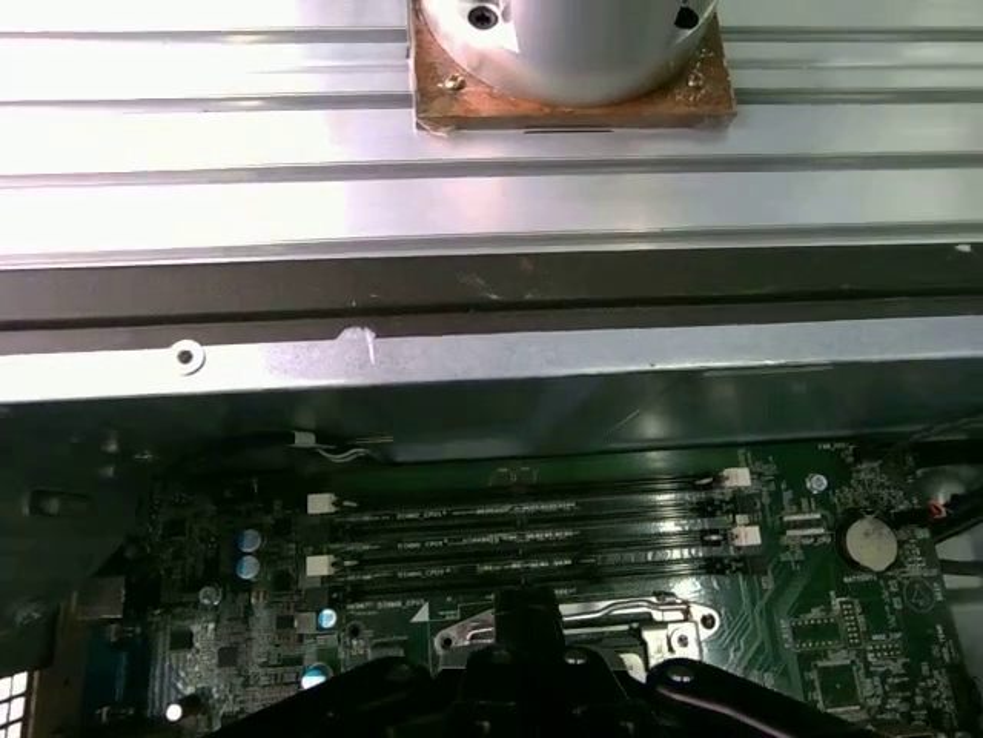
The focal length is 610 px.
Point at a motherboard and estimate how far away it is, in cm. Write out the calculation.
Pixel: (765, 561)
Edge pixels: (140, 588), (943, 589)
Size in pixels = sqrt((943 - 140)^2 + (589 - 588)^2) = 803 px
Physical size ≈ 29.5 cm
Depth = focal length * physical size / size in pixels = 610 * 29.5 / 803 = 22.4 cm
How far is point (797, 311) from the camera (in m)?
0.09
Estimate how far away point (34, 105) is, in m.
0.28
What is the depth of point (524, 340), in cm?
8.7
